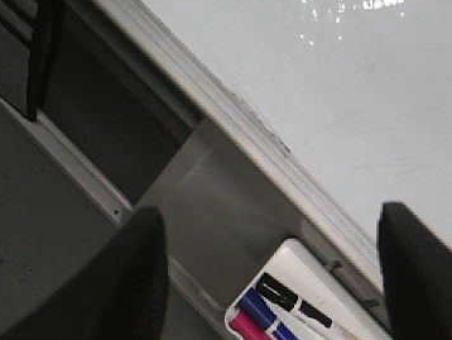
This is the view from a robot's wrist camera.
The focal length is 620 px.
**Question:** Distance, please: fingertips to the marker at x=272, y=290. In cm, please. Tell me briefly.
**Answer:** Estimated at 38.0 cm.

